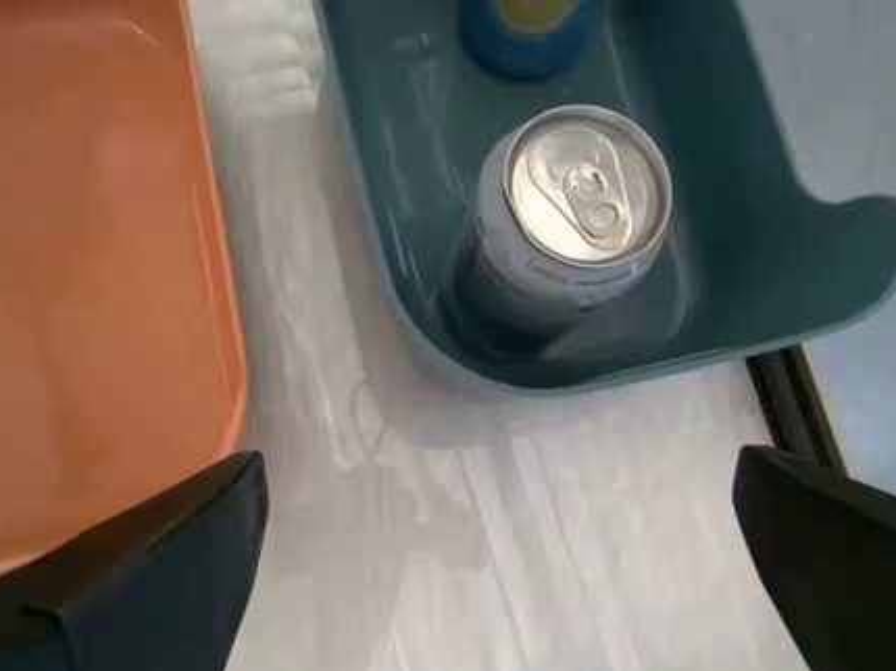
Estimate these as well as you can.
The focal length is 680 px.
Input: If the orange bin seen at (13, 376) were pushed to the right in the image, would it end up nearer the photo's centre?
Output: yes
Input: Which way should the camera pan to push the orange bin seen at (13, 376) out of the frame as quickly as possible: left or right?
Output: right
